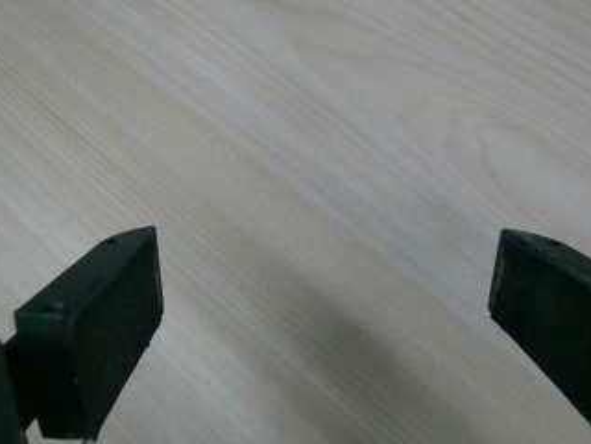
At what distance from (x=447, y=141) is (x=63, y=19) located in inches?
7.18

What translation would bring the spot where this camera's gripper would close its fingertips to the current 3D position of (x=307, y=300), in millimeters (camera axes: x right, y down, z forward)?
(-3, 21, 37)

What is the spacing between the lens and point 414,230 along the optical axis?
6.12 inches

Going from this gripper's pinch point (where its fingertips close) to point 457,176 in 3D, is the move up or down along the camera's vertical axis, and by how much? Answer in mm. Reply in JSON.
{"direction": "up", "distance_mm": 27}

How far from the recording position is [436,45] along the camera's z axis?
0.579 ft

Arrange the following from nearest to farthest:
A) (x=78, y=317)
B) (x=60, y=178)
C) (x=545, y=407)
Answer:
(x=78, y=317), (x=545, y=407), (x=60, y=178)

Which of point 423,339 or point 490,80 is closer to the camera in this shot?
point 423,339

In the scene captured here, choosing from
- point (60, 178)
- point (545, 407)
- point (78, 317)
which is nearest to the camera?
point (78, 317)

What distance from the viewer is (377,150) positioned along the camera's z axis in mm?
164

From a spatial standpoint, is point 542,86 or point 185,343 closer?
point 185,343

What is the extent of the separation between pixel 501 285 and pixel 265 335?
0.082 m

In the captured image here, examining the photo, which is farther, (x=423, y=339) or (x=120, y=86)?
(x=120, y=86)

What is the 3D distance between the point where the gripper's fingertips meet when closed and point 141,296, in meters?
0.049

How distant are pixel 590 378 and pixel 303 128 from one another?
126 mm

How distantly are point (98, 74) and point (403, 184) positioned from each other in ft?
0.461

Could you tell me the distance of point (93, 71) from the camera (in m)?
0.177

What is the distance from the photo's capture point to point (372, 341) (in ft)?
0.477

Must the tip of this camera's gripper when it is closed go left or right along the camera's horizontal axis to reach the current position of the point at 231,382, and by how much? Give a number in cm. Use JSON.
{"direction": "left", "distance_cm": 3.0}

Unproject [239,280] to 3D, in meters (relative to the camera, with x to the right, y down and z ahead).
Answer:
(-0.021, 0.022, 0.152)

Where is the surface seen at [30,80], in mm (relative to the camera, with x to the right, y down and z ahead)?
(-118, -63, 176)

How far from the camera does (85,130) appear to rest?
6.66 inches

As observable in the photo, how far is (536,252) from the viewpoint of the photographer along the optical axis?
0.085m

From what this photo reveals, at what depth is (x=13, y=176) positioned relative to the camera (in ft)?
0.539

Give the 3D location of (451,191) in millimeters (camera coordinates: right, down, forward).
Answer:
(62, -12, 159)

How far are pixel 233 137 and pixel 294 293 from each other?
2.71 inches

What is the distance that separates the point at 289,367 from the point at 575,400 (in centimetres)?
8.9

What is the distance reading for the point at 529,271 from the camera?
88mm
